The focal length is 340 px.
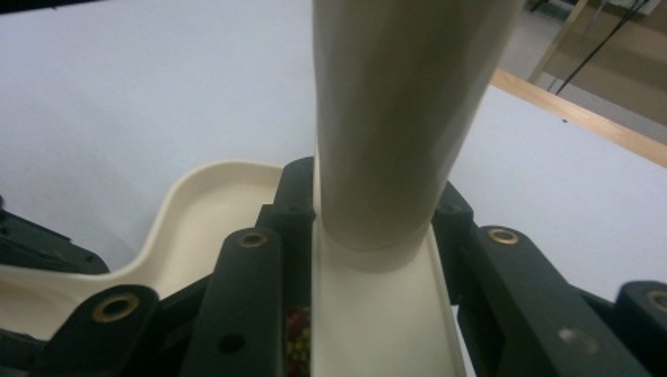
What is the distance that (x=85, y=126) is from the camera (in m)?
0.208

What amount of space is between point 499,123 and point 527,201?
9.3 cm

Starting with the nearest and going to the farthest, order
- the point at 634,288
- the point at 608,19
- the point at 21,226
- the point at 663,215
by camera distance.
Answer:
the point at 634,288
the point at 21,226
the point at 663,215
the point at 608,19

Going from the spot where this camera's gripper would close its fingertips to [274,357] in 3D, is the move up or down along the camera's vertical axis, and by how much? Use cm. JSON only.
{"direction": "down", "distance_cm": 1.7}

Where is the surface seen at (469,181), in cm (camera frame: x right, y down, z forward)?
(9.4, -0.5, 23.6)

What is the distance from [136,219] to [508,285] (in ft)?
0.559

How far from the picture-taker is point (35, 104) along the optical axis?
0.213m

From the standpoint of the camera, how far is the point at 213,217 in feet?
0.588

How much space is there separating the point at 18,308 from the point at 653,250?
343 millimetres

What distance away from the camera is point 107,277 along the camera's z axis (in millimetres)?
131

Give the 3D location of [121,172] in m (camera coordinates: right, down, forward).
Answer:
(-0.117, -0.009, 0.189)

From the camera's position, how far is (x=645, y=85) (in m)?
1.111

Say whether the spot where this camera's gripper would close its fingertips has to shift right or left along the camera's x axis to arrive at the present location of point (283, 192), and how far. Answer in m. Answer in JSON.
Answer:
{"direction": "left", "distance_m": 0.022}

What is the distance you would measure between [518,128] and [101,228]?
31.2 cm

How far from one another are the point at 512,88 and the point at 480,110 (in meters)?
0.124

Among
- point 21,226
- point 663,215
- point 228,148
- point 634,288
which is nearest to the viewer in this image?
point 634,288

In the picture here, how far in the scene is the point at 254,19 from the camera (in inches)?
13.83

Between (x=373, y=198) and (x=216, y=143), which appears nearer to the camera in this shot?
(x=373, y=198)

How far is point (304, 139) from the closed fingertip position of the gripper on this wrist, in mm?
133

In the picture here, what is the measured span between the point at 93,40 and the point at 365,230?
31.3 centimetres

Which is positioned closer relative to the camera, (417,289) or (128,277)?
(417,289)

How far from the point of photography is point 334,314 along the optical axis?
0.072 m

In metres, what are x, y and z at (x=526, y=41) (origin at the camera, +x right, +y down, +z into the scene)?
(1.280, -0.973, 2.249)

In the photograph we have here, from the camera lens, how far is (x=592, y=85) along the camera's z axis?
3.908 feet

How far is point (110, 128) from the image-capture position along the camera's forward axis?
0.690 ft

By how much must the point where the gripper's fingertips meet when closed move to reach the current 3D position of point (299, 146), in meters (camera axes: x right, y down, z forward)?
(-0.031, -0.034, 0.116)

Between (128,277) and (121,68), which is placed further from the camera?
(121,68)
